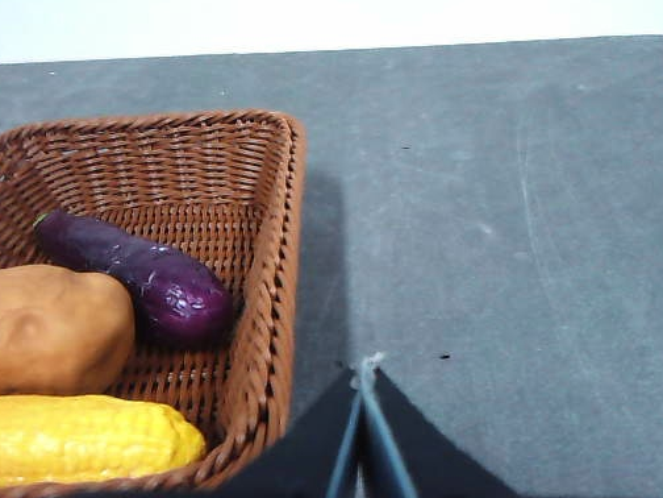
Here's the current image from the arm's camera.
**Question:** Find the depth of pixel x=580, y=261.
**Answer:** Depth: 13.7 inches.

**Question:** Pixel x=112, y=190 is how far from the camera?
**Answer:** The depth is 15.8 inches.

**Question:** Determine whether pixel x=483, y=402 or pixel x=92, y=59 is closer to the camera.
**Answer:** Pixel x=483, y=402 is closer.

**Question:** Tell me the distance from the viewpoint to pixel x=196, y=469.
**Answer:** Roughly 6.7 inches from the viewpoint.

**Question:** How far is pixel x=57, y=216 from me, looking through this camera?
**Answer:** Around 13.0 inches.

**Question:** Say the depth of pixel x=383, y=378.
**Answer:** Somewhere near 4.7 inches.

